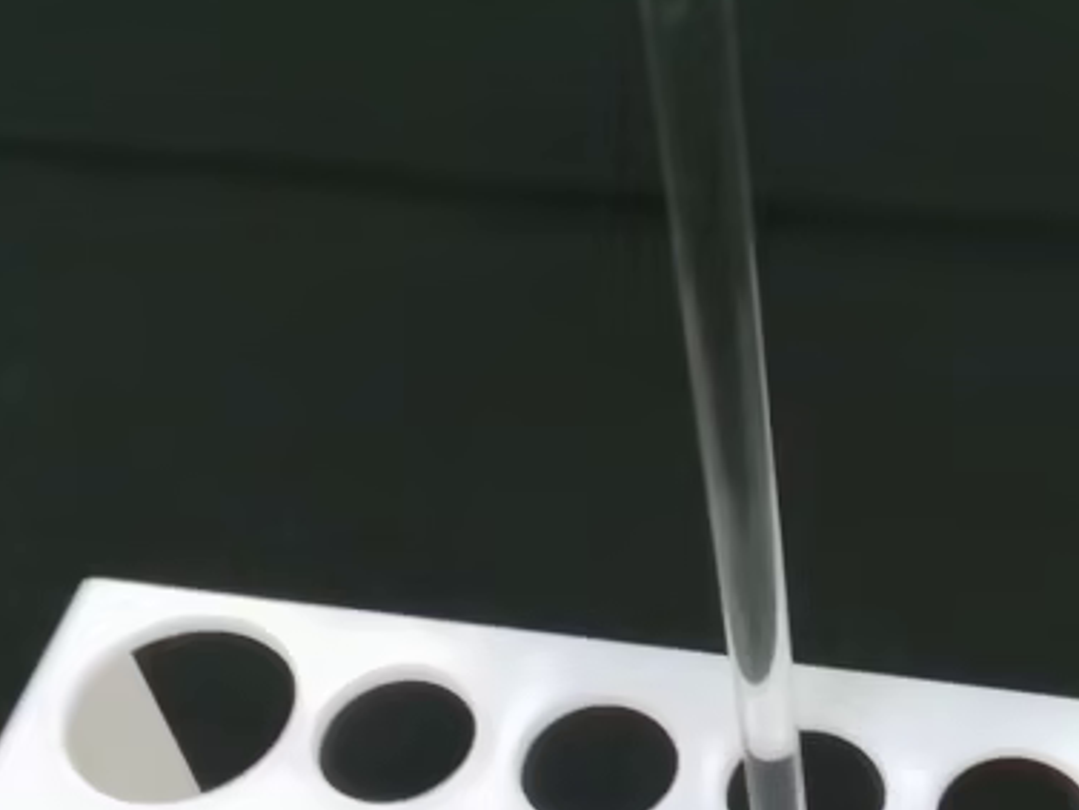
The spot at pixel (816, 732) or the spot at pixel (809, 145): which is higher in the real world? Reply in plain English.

The spot at pixel (816, 732) is higher.

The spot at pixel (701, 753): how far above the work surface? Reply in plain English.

It's 88 mm up.

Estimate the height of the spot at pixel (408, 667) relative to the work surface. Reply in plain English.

It's 88 mm up.

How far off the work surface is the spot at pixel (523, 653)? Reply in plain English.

Its height is 88 mm.

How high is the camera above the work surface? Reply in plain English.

The camera is at 289 mm.

